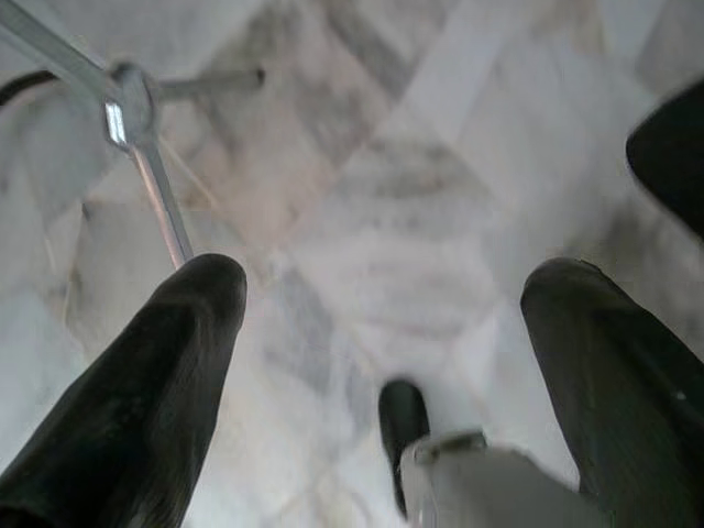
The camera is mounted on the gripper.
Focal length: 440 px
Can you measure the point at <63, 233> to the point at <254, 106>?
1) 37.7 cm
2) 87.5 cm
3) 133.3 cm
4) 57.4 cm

1

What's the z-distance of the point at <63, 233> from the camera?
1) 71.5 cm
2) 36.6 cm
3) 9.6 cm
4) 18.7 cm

1

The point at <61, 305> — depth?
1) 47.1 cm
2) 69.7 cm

2

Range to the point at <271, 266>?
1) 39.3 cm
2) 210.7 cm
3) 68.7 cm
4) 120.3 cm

3

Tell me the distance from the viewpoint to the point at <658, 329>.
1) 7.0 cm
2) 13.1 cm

1

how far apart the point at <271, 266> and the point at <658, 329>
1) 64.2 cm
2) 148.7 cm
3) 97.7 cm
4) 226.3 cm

1

